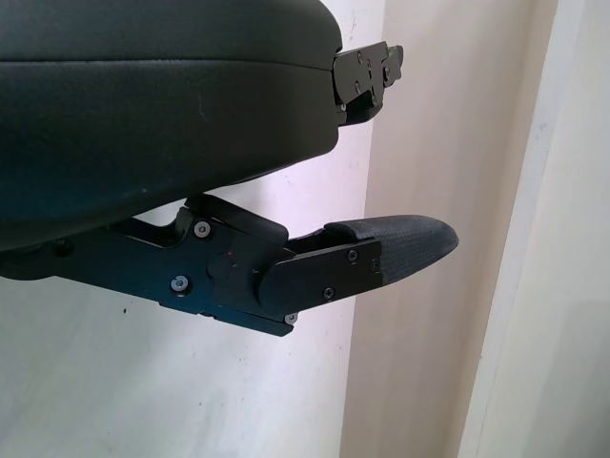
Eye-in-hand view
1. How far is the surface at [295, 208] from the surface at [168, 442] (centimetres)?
19.4 cm
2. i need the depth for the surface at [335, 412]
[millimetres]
565 mm
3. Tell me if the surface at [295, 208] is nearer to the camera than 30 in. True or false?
true
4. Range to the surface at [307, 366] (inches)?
15.8 in
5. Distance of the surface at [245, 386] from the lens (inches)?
10.8 in
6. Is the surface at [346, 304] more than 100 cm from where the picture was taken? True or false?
false
